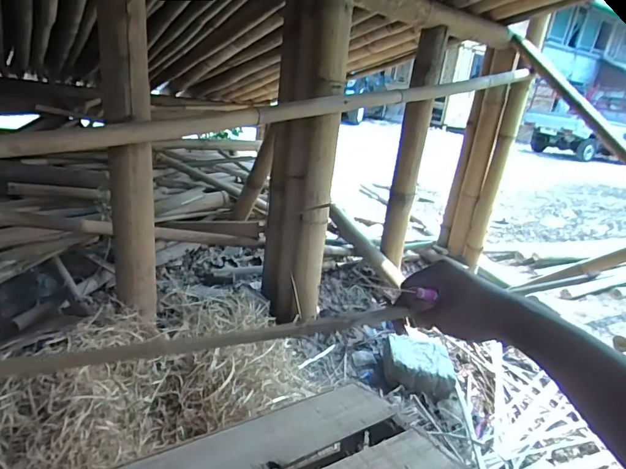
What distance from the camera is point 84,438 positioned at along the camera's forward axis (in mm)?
817

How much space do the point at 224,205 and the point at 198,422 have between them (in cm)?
116.9

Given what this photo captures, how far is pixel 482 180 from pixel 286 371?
1342mm

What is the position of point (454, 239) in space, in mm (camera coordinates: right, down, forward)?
(698, 26, 2175)

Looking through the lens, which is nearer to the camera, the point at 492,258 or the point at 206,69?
the point at 206,69

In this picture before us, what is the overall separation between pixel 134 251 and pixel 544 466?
1.151 metres

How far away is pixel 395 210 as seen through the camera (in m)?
1.836

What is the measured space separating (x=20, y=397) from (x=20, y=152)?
1.546 ft

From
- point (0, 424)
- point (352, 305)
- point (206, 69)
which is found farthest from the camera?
point (206, 69)

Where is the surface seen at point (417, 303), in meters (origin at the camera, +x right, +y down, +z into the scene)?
(0.108, 0.072, 0.455)

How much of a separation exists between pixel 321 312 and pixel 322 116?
71.0 centimetres

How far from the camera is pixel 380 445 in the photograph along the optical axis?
1.892 ft

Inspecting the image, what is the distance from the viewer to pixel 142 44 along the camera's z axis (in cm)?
99.1

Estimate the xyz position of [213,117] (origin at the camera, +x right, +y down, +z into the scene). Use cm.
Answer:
(-23.8, -28.0, 105.1)

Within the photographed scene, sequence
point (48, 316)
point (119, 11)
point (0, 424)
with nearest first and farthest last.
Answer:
point (0, 424)
point (119, 11)
point (48, 316)

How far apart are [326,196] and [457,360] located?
0.731 meters

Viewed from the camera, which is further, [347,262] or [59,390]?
[347,262]

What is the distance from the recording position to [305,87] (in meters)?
1.308

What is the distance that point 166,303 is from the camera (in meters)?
1.382

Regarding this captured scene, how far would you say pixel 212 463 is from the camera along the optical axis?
52.0 centimetres

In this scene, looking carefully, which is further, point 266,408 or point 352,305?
point 352,305

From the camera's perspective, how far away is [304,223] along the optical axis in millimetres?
1382

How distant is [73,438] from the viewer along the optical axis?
0.808 metres
